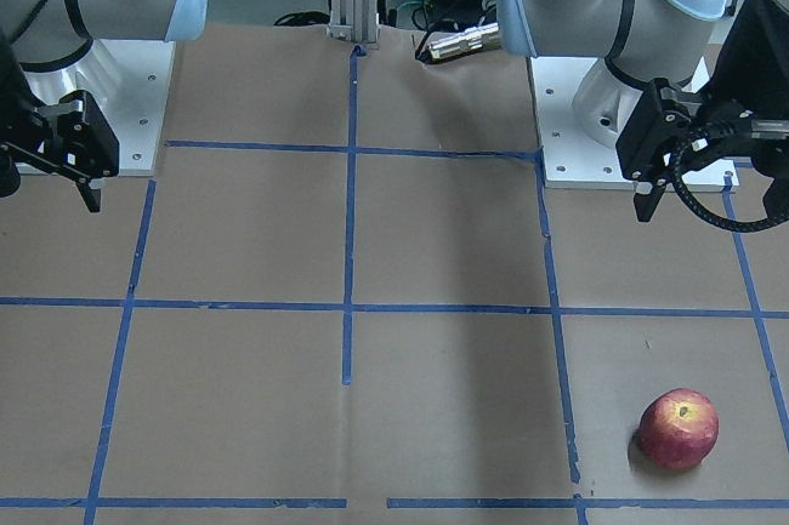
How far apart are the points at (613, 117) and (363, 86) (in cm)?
33.8
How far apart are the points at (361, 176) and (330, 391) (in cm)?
31.5
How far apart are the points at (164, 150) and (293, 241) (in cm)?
21.5
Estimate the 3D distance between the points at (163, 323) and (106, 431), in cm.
14.0
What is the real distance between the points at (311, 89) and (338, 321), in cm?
38.3
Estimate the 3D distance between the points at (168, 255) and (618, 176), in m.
0.568
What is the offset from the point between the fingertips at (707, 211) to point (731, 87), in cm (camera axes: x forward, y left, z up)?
-11.0, 2.5, 4.7
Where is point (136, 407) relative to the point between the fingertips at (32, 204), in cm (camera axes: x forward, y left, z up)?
26.5, 0.8, -16.2
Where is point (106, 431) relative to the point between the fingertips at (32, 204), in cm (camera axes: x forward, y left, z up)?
25.2, 3.6, -18.6
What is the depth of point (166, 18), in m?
0.935
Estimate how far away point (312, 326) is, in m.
0.954
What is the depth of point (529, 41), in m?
0.961
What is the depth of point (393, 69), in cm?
116.4
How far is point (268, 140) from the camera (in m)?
1.092
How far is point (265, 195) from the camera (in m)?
1.043
